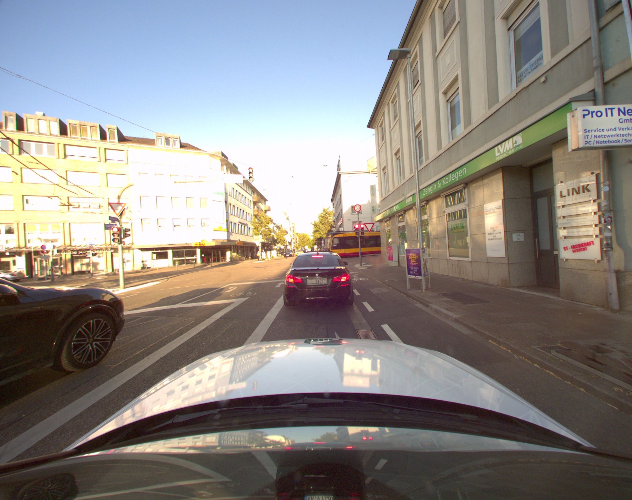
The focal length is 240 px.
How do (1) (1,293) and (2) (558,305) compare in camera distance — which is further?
(2) (558,305)

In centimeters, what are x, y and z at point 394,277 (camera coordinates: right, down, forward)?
(319, 122, 1019)

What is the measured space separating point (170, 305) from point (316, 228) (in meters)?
43.3

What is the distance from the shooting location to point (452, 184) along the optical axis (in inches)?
322

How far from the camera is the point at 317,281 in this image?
579 centimetres

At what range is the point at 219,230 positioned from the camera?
35.7 meters

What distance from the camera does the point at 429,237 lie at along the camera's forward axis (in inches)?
420

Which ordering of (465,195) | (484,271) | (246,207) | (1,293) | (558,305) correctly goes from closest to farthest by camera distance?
(1,293) < (558,305) < (484,271) < (465,195) < (246,207)

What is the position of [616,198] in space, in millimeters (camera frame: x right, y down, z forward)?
(5028, -845, 4021)

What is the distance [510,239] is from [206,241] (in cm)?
3569

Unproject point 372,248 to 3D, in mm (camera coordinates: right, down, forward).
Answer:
(7111, -47, 32550)

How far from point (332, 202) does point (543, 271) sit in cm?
7093

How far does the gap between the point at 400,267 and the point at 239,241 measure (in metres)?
30.0

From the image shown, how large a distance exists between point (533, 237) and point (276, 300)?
24.1ft

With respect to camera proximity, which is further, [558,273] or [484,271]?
[484,271]

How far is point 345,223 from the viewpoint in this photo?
154ft

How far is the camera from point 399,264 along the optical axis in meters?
15.2

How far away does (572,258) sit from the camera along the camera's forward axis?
4.75 metres

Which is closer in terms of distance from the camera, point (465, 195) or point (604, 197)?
point (604, 197)

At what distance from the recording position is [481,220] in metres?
7.31

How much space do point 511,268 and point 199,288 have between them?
11.3 m

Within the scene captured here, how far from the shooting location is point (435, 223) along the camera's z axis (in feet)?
33.4

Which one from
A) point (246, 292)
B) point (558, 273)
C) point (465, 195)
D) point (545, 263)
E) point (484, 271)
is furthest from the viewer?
point (246, 292)
